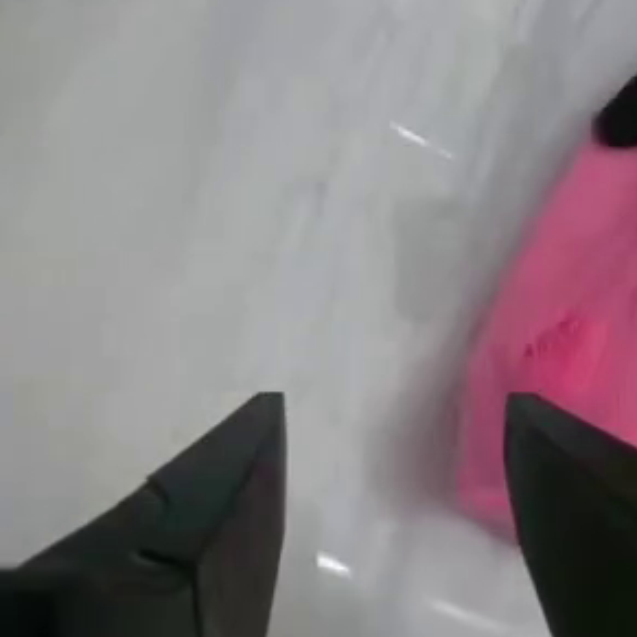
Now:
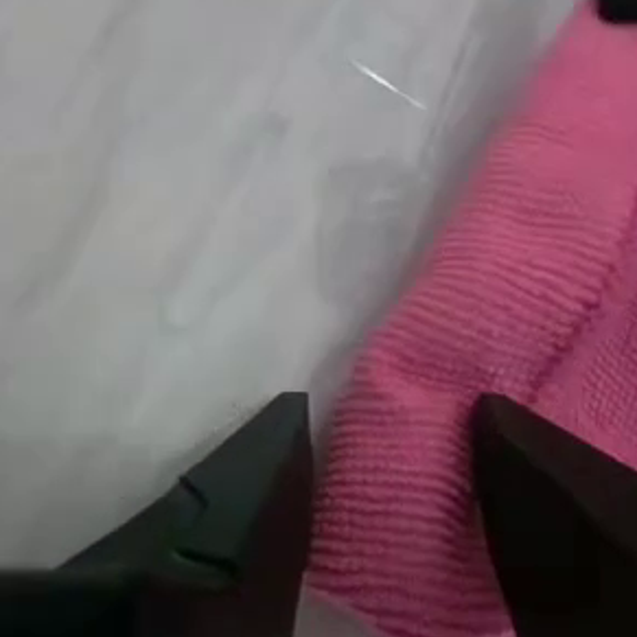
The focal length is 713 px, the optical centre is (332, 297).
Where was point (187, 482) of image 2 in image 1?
on the gripper
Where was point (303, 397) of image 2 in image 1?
on the gripper
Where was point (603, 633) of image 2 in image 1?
on the gripper
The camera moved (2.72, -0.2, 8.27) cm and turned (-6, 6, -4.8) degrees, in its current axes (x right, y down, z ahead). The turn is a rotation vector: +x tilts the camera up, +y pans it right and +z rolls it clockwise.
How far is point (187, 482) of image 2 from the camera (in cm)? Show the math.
Match in image 1: it moves with the camera, so can't triangulate
Depth ≈ 7.4 cm
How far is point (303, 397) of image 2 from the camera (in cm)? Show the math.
Match in image 1: it moves with the camera, so can't triangulate
Depth ≈ 10.2 cm
